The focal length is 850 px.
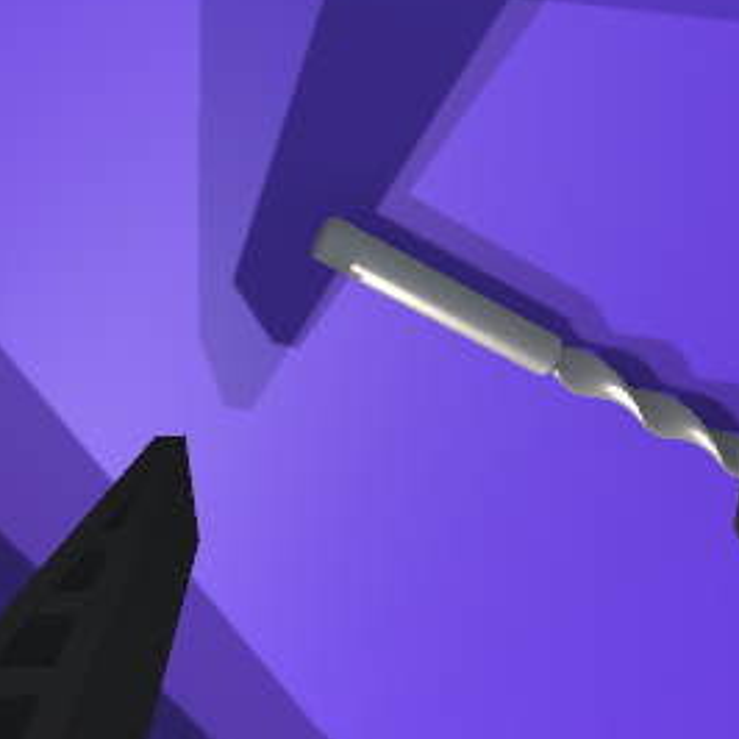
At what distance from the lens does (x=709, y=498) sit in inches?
4.70

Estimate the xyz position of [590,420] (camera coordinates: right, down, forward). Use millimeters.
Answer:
(29, 7, 111)

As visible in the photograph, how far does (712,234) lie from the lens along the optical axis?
0.088 m

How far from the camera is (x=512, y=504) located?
12.6 cm

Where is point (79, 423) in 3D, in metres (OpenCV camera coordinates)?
(-0.041, 0.007, 0.125)

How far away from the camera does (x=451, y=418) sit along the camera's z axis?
0.374 feet

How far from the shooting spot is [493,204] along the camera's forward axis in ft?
0.291

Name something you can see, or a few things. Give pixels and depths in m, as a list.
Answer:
- tray [498, 20]: 0.074 m

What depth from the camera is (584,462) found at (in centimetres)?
11.7

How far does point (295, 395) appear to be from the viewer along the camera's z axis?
0.115m

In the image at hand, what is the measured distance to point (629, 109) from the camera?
3.10 inches
